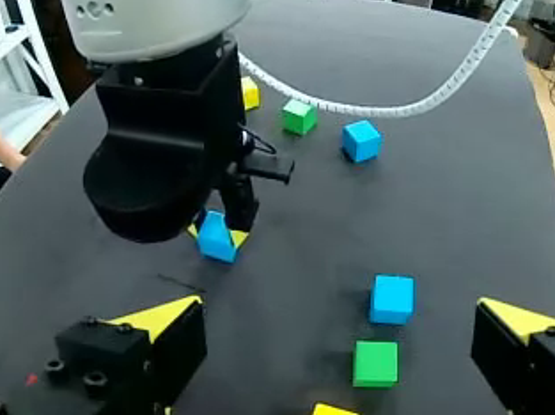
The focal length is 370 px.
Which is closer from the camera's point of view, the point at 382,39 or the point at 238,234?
the point at 238,234

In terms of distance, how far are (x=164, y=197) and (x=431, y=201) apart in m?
0.285

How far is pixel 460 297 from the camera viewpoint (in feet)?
0.973

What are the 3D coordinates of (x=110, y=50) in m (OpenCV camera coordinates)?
(-0.073, -0.063, 0.137)

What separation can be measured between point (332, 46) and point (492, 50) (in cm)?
30.2

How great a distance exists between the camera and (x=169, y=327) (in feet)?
0.306

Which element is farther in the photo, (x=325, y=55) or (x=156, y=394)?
(x=325, y=55)

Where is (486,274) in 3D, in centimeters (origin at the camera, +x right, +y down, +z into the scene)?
(19.2, 6.7, 30.6)

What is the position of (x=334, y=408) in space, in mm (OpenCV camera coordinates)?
(33, 140, 229)

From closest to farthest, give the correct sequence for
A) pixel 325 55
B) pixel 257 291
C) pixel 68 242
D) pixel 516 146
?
1. pixel 257 291
2. pixel 68 242
3. pixel 516 146
4. pixel 325 55

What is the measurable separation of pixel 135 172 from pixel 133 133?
25 millimetres

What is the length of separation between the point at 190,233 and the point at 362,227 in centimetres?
16.6

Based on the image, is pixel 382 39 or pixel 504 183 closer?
pixel 504 183

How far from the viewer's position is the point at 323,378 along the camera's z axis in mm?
269

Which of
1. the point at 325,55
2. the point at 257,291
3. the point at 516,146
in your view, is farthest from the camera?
the point at 325,55

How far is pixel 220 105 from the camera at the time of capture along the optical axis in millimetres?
193

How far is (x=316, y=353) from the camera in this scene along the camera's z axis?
0.282m

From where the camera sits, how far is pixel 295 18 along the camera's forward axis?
0.632m

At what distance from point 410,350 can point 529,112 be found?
40.0cm

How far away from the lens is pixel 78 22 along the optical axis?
0.131m

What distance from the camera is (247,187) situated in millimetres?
262

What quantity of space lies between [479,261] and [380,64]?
34.4 centimetres

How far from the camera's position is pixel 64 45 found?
1565 millimetres
